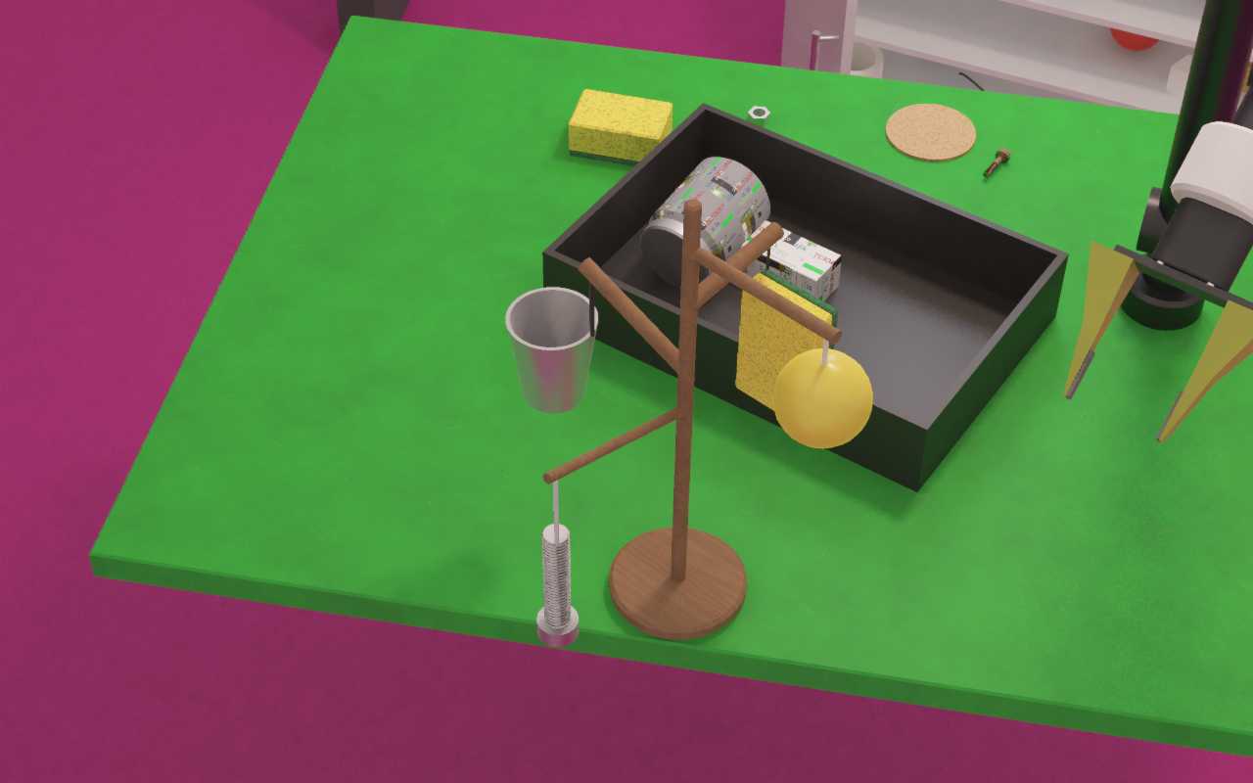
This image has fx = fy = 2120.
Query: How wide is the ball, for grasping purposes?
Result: Approximately 0.2 feet
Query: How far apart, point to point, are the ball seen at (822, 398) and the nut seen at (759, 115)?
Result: Approximately 2.6 feet
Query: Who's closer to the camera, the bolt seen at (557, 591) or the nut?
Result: The bolt
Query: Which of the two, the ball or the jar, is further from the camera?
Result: The jar
